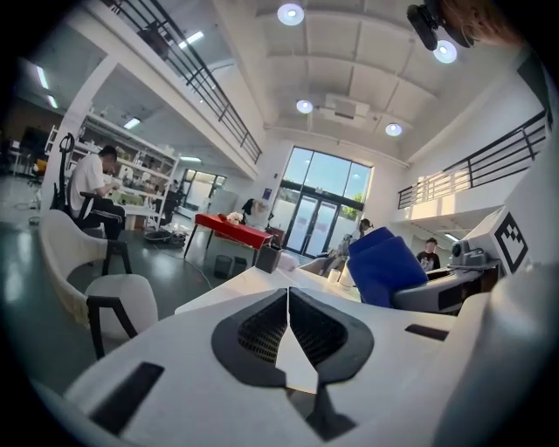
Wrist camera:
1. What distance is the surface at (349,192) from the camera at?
4.89 m.
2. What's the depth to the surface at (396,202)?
4.25 m.
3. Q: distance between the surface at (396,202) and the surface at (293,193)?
Roughly 4.18 m in a straight line.
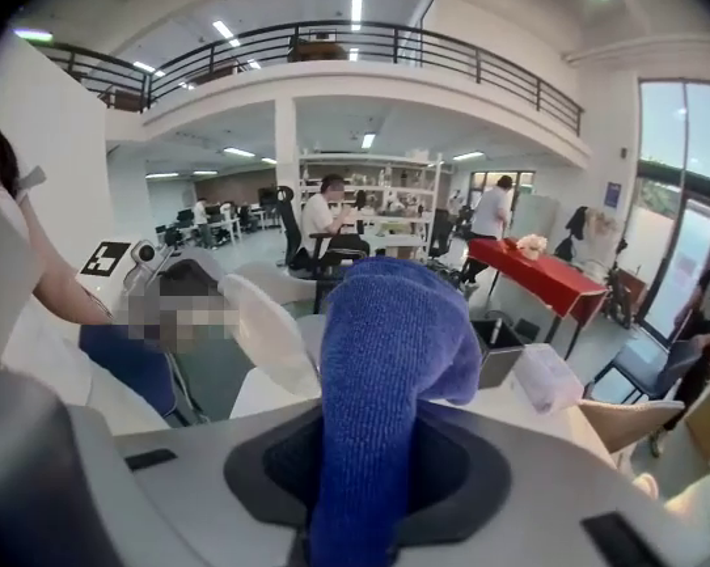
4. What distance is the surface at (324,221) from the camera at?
1.69 m.
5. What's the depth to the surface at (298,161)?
2.41 m.
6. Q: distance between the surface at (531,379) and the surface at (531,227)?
Roughly 5.11 m in a straight line.
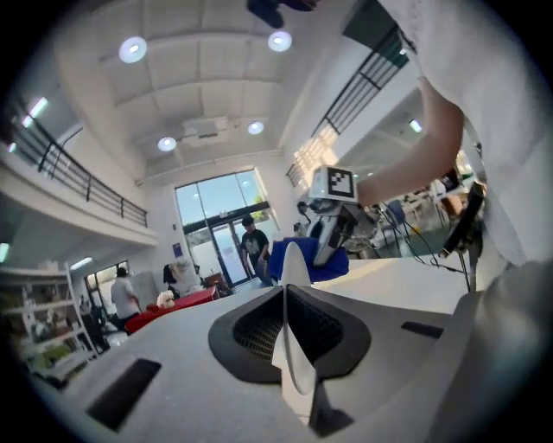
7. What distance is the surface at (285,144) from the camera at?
5.29 m.
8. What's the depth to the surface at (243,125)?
4.68 m.
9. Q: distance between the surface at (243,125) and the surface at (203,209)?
Roughly 3.81 m in a straight line.
